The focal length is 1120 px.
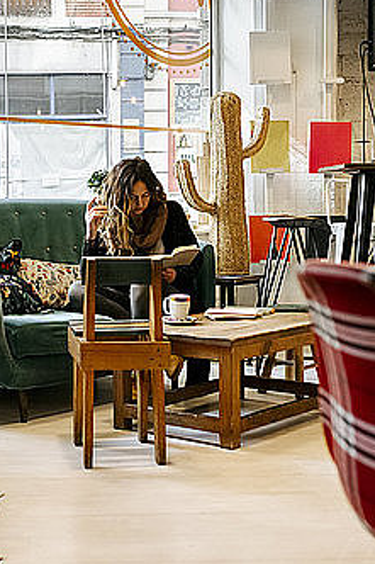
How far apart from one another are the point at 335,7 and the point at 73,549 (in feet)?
16.2

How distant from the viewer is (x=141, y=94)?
22.2 feet

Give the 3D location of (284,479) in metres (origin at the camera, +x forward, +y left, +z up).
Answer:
(3.87, -0.33, -0.68)

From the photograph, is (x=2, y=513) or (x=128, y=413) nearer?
(x=2, y=513)

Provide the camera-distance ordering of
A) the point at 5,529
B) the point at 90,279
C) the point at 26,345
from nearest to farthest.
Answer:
the point at 5,529 → the point at 90,279 → the point at 26,345

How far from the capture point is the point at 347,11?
7.33 m

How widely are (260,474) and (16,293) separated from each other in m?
1.78

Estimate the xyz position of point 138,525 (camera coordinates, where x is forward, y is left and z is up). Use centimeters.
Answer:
(332, 15, -72)

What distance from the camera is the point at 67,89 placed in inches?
250

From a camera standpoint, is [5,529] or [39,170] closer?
[5,529]

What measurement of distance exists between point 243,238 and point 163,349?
2.58 meters

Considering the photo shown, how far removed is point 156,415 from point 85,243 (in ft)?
4.14

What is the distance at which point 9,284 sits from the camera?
5.24m

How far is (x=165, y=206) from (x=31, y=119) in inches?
64.0

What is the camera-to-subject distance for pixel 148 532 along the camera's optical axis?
10.7ft

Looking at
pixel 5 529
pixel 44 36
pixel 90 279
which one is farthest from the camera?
pixel 44 36

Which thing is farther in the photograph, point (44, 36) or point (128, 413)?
point (44, 36)

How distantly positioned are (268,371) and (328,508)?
188 centimetres

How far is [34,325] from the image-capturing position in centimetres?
484

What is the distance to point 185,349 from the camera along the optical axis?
14.1 ft

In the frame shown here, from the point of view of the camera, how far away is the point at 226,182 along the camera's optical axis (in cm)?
657

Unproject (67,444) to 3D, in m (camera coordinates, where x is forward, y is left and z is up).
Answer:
(4.45, 0.48, -0.64)

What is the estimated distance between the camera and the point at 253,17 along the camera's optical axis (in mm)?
7188
